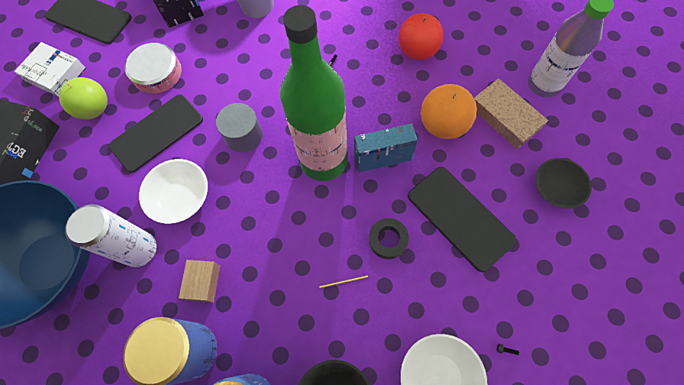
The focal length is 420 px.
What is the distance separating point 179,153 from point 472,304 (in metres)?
0.50

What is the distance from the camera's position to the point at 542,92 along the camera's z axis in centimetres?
68.2

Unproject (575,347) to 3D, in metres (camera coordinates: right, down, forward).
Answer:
(0.309, 0.205, 0.554)

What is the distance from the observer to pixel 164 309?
0.59 meters

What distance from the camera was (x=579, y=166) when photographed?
0.62 metres

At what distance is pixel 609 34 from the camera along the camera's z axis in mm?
730

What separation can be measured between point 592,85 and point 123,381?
839 mm

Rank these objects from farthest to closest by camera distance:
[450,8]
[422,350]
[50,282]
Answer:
[450,8]
[50,282]
[422,350]

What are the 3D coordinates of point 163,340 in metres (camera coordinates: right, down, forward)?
(-0.200, 0.165, 0.469)

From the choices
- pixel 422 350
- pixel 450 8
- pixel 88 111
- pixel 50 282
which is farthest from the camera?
pixel 450 8

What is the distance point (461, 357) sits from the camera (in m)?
0.54

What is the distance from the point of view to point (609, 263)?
0.59m

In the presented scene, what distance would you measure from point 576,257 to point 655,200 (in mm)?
156

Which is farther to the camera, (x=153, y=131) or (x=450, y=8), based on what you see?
(x=450, y=8)

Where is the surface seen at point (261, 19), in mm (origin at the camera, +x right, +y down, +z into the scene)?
(-147, -316, 767)

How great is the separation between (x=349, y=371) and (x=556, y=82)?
52.6 cm

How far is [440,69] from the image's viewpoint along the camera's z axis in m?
0.71

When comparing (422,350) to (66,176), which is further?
(66,176)

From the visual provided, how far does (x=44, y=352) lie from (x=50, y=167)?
0.28 metres

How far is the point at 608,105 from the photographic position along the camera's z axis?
2.233ft

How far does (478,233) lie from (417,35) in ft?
1.06

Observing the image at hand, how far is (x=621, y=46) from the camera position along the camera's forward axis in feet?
2.36
